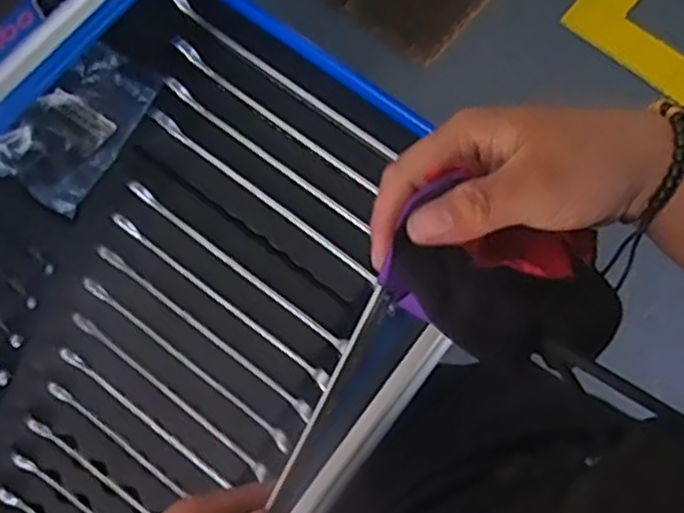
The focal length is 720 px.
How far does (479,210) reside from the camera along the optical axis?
1.016ft

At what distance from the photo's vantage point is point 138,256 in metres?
0.559

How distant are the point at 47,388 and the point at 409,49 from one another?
133.1cm

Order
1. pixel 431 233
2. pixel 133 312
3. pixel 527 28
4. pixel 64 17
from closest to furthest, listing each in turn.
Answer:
pixel 431 233
pixel 64 17
pixel 133 312
pixel 527 28

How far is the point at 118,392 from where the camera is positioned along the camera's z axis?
535mm

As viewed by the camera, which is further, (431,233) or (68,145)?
(68,145)

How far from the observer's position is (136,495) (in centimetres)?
51.5

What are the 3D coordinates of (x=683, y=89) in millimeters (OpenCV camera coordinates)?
(731, -357, 1552)

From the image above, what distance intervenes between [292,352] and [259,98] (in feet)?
0.698

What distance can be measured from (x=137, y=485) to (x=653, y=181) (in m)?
0.395

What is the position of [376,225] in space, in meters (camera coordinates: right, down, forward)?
(0.017, -0.015, 0.350)

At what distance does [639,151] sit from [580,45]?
1.333m

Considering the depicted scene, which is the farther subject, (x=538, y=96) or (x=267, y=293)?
(x=538, y=96)

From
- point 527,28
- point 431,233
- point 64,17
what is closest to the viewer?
point 431,233

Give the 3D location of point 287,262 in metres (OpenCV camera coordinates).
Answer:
(-0.043, 0.005, 0.567)

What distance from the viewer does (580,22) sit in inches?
60.49

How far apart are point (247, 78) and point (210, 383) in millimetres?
252

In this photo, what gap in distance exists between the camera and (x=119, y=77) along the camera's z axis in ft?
1.925

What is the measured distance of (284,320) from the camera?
0.552 meters

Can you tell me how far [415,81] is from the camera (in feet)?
5.190

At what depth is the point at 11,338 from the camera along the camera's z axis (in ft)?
1.788

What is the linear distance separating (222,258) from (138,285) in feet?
0.218

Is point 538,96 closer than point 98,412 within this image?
No
